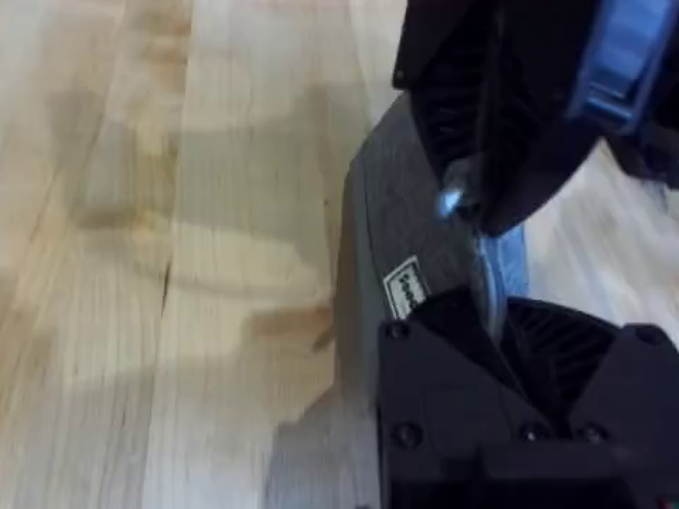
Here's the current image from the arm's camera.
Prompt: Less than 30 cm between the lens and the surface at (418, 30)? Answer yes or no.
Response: yes

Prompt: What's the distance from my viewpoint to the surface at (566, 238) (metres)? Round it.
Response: ~0.37 m

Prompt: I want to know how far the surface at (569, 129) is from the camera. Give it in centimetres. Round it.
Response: ~15 cm

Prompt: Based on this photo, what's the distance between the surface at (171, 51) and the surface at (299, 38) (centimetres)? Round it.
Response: ~10 cm

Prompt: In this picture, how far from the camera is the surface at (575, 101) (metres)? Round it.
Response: ~0.14 m

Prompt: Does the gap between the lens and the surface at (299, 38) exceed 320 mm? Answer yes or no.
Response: yes

